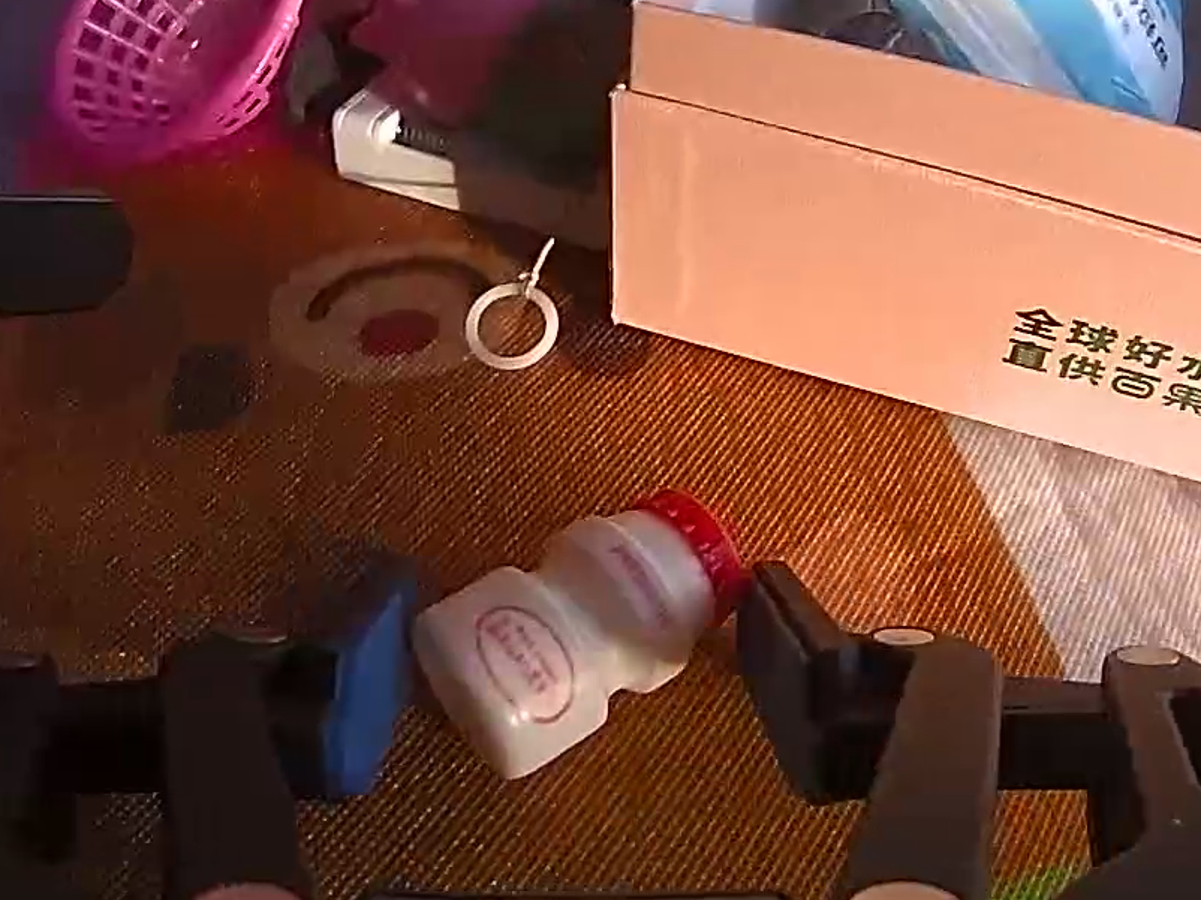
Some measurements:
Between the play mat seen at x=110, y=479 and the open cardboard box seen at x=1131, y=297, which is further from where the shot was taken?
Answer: I'd go with the play mat.
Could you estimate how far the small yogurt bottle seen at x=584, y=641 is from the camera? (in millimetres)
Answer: Maybe 141 millimetres.
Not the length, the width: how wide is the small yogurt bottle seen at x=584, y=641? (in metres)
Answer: Roughly 0.023 metres.
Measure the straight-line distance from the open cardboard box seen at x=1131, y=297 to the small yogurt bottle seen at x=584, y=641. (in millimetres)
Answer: I get 103 millimetres.
